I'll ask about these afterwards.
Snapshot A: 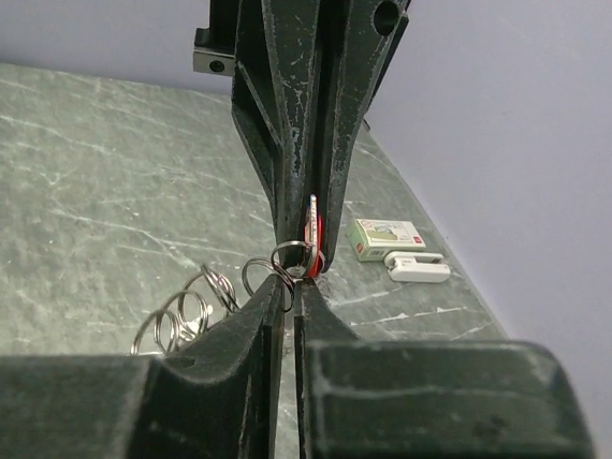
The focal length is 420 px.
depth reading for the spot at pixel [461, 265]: 0.721 m
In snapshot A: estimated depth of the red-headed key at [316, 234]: 0.133 m
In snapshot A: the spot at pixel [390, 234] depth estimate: 0.635 m
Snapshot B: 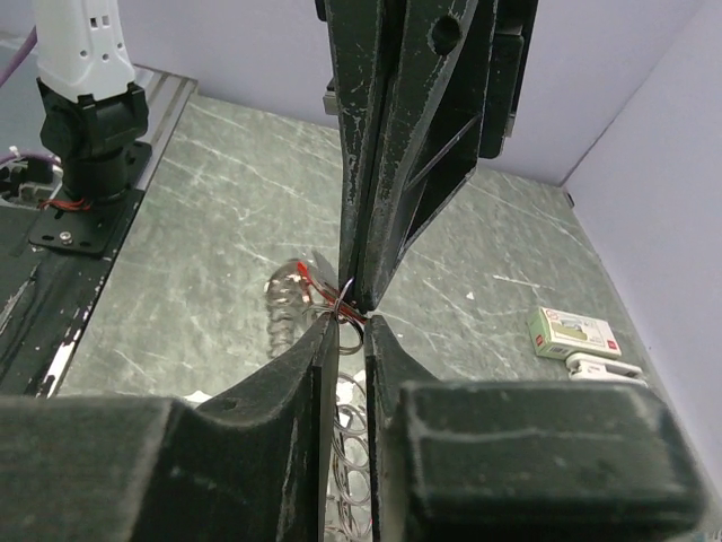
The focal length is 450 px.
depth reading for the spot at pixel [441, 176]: 0.169 m
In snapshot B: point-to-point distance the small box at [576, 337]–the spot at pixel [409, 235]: 0.488 m
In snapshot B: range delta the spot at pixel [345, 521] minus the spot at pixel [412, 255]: -0.244 m
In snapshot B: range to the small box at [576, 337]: 0.564 m
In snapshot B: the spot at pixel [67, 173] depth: 0.468 m
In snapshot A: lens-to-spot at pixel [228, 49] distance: 0.171 m
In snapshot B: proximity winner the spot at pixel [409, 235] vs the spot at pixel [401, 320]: The spot at pixel [409, 235]
